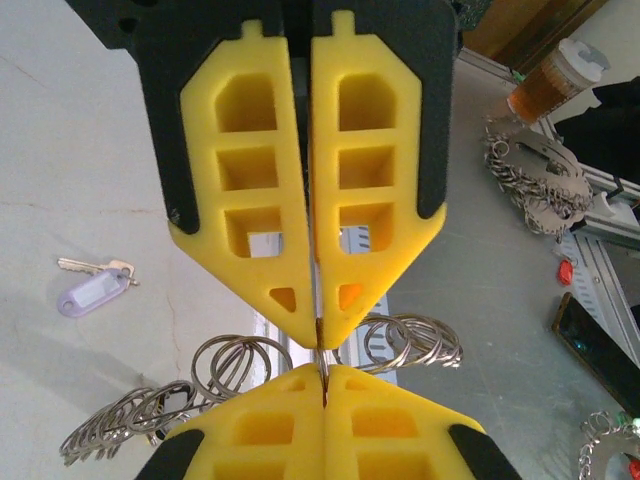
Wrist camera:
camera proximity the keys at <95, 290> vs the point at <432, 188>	The point at <432, 188>.
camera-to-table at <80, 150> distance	0.338 m.
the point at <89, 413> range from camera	0.260 m.
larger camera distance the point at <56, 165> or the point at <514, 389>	The point at <514, 389>.
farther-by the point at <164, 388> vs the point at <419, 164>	0.196 m.
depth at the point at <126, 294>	0.303 m.
